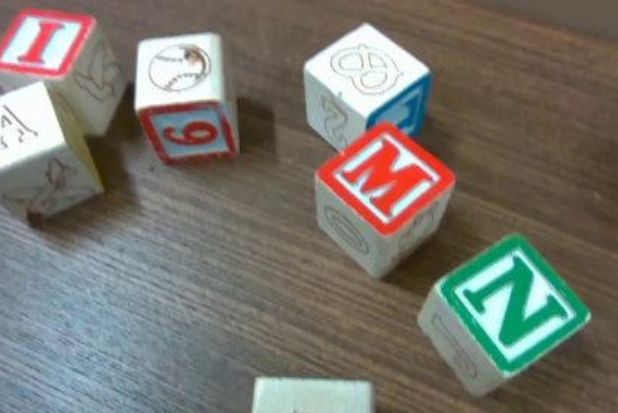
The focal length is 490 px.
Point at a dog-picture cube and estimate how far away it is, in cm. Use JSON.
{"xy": [26, 155], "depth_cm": 14.5}
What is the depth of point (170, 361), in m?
0.149
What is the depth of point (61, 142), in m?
0.148
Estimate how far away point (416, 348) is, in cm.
14.9
